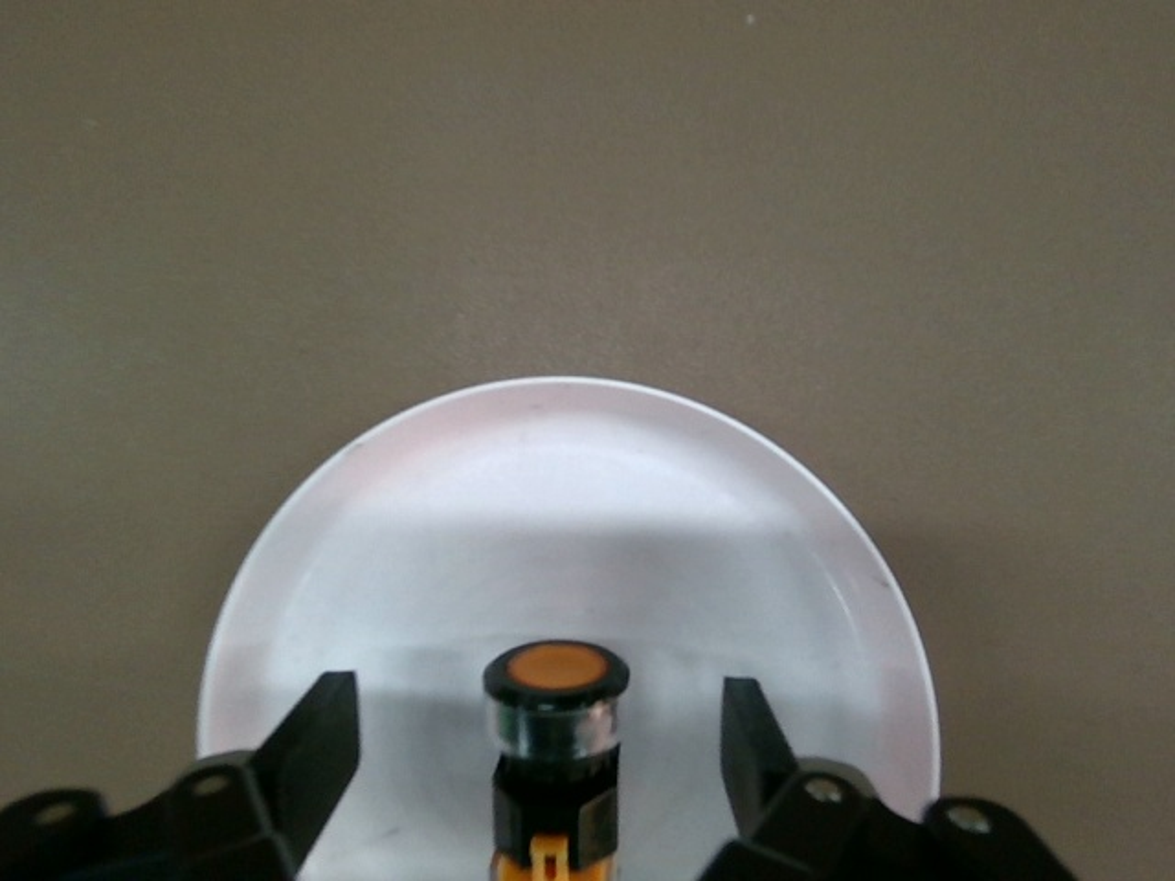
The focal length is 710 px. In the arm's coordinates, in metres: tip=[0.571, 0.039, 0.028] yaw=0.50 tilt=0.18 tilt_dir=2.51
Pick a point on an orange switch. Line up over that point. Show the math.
Orange switch: at (555, 705)
Going straight down, the gripper lands at: (545, 702)
Error right in the picture ≈ 0.003 m
Error up in the picture ≈ 0.001 m
Picture right, in the arm's axes = (cos(yaw), sin(yaw)) = (cos(0.50), sin(0.50)) = (0.878, 0.479)
Picture up, in the arm's axes = (-sin(yaw), cos(yaw)) = (-0.479, 0.878)
Move = error right * picture right + error up * picture up = 0.003 * (0.878, 0.479) + 0.001 * (-0.479, 0.878) = (0.002, 0.002) m
New position = tip + move = (0.571, 0.039) + (0.002, 0.002) = (0.573, 0.041) m
Length of the move = sqrt(0.002^2 + 0.002^2) = 0.003 m
Lined up before the move (within 0.02 m)? 0.003 < 0.02, so yes
